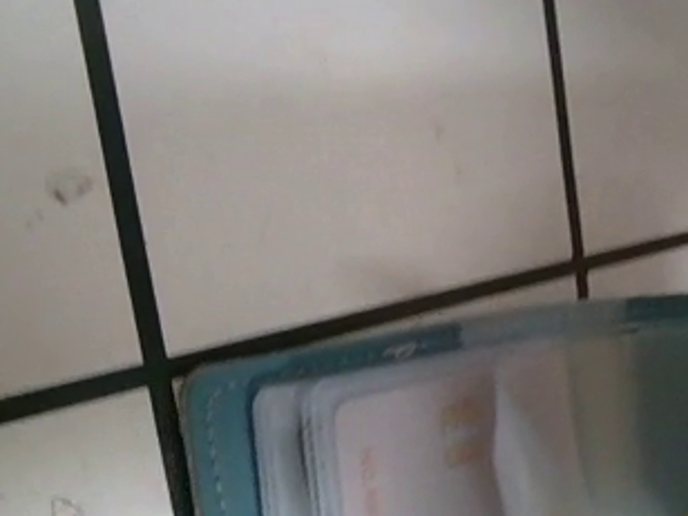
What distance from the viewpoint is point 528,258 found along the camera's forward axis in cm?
18.6

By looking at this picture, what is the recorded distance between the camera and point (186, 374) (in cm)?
14.3

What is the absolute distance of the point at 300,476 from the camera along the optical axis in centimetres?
14.8

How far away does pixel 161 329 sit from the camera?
0.462 feet

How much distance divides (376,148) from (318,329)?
0.116 feet

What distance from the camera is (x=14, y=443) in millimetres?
128

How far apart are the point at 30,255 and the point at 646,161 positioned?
0.143 meters

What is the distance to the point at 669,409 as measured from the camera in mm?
200

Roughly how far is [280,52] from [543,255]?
0.237ft

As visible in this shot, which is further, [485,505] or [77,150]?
[485,505]

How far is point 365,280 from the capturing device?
0.534 feet

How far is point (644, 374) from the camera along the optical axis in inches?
7.72

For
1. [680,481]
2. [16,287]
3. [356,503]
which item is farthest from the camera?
[680,481]

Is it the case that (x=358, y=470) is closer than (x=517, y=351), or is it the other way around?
(x=358, y=470)

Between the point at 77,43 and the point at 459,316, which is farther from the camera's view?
the point at 459,316

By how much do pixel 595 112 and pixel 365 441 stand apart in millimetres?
95

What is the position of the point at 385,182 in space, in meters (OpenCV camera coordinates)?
(0.008, -0.014, 0.166)

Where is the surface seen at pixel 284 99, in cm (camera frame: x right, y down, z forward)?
(-1.0, -2.7, 15.5)

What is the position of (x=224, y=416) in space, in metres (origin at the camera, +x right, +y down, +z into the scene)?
(-0.019, 0.026, 0.144)

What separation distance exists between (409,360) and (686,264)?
0.095 metres

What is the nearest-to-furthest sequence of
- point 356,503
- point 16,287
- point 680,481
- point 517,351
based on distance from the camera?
1. point 16,287
2. point 356,503
3. point 517,351
4. point 680,481

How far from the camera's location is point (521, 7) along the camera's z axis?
0.612 ft
